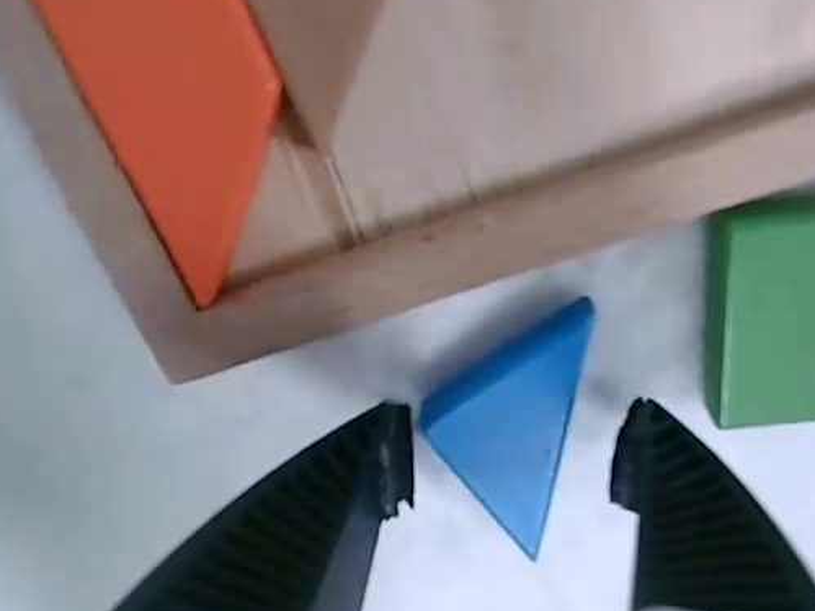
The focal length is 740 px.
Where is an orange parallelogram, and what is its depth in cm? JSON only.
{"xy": [155, 90], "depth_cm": 10.1}
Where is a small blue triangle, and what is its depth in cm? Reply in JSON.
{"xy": [521, 391], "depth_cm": 12.1}
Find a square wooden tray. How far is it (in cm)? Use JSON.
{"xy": [564, 229], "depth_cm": 11.3}
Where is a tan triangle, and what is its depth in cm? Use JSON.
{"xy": [325, 7], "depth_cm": 9.8}
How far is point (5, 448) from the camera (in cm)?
13.3
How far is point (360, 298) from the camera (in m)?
0.115
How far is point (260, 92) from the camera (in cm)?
10.0
